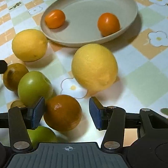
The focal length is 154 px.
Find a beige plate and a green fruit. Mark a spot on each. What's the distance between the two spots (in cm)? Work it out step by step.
Beige plate: pixel (90, 2), depth: about 33.6 cm
Green fruit: pixel (34, 88), depth: about 18.7 cm
Offset in the image plane: about 19.9 cm
Depth offset = 33.6 - 18.7 = 14.9 cm
Distance = sqrt(offset in the image plane^2 + depth offset^2) = sqrt(19.9^2 + 14.9^2) = 24.9 cm
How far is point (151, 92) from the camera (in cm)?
17.5
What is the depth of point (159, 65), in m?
0.195
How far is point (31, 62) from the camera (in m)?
0.275
